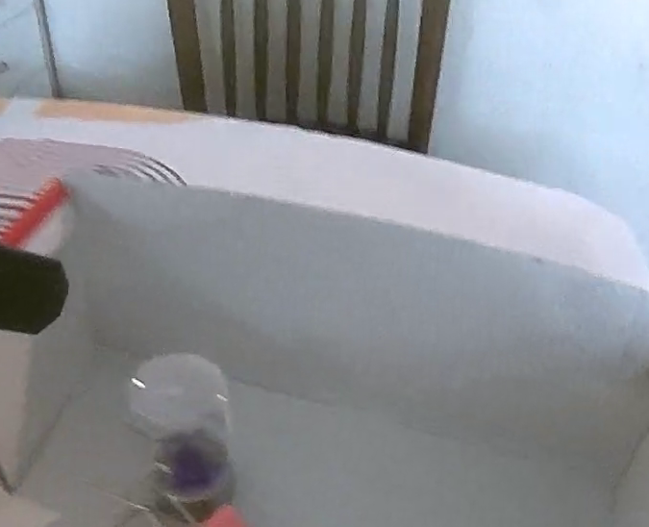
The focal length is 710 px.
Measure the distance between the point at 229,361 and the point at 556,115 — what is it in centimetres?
96.8

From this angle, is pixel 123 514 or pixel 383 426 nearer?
pixel 123 514

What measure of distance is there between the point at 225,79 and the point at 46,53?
40.8 cm

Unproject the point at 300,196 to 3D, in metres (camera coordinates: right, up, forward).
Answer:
(-0.016, 0.045, 0.483)

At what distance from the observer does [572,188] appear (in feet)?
4.039

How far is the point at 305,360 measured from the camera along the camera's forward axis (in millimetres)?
332

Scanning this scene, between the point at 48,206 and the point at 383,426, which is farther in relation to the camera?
the point at 383,426

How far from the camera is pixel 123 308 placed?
348 mm

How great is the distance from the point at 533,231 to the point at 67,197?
294 mm

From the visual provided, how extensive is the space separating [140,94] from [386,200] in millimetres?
1013

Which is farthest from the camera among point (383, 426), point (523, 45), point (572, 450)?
point (523, 45)

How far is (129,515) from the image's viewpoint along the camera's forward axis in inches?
11.62

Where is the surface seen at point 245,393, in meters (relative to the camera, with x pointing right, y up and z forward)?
(-0.039, -0.064, 0.350)

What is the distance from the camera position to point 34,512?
0.963 ft

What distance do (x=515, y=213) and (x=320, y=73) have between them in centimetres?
80.8

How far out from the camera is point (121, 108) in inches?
23.48

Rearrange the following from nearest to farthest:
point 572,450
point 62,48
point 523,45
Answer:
1. point 572,450
2. point 523,45
3. point 62,48

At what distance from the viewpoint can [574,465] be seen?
1.019 feet

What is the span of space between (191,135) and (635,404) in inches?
15.56

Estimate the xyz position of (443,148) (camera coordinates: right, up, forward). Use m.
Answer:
(0.210, 0.209, 1.260)

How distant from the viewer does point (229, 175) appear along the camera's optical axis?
505 millimetres

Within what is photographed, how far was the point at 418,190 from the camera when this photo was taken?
492 millimetres

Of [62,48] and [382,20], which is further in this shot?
[62,48]
